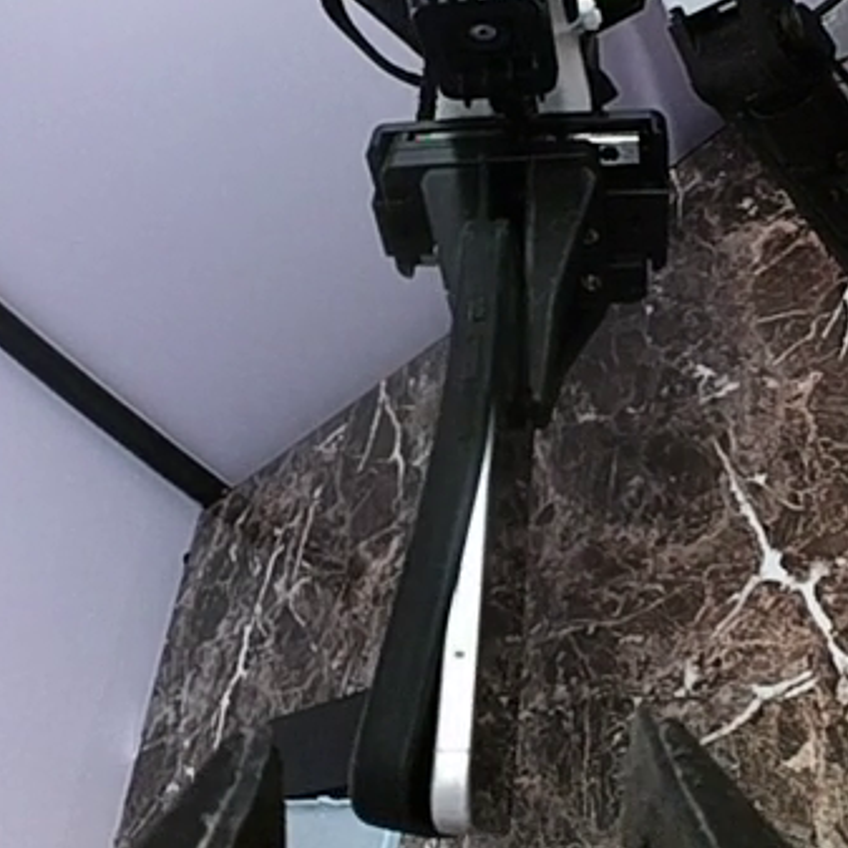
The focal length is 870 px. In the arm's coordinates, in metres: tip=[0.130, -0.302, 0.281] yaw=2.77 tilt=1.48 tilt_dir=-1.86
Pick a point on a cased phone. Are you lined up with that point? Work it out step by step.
Cased phone: pixel (461, 532)
Going straight down, the gripper lands: right of the image
Error right in the image ≈ -0.019 m
Error up in the image ≈ 0.070 m
Image right, in the arm's axes = (cos(yaw), sin(yaw)) = (cos(2.77), sin(2.77)) = (-0.932, 0.363)
Image up, in the arm's axes = (-sin(yaw), cos(yaw)) = (-0.363, -0.932)
Move = error right × image right + error up × image up = -0.019 × (-0.932, 0.363) + 0.070 × (-0.363, -0.932) = (-0.008, -0.072) m
Goal = tip + move = (0.130, -0.302) + (-0.008, -0.072) = (0.122, -0.374) m
Distance to move = √((-0.008)² + (-0.072)²) = 0.072 m
Lined up (within 0.02 m)? 0.072 ≥ 0.02, so no
